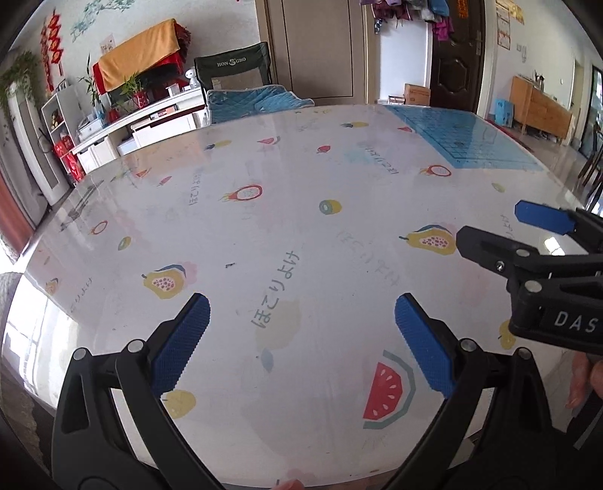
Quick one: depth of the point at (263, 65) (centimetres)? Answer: 96.2 centimetres.
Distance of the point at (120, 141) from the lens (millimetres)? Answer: 1492 millimetres.
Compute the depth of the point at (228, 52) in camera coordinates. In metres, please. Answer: 0.849 metres.
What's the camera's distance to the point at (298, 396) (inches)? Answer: 5.3 inches.
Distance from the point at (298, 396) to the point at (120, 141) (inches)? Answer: 92.2 inches.
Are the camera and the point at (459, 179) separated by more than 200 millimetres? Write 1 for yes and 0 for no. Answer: 1
